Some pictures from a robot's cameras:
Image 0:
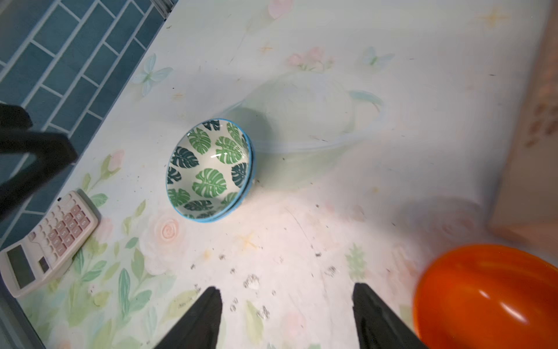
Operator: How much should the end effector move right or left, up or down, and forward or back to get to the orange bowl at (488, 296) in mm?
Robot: Should be 193 mm to the right, 84 mm down and 56 mm forward.
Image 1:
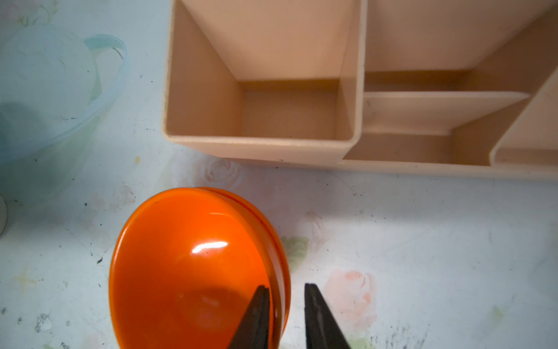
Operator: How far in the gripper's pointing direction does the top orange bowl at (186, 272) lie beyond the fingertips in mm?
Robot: That'd be 27 mm.
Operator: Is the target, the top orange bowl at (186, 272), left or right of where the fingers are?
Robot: I'd say left.
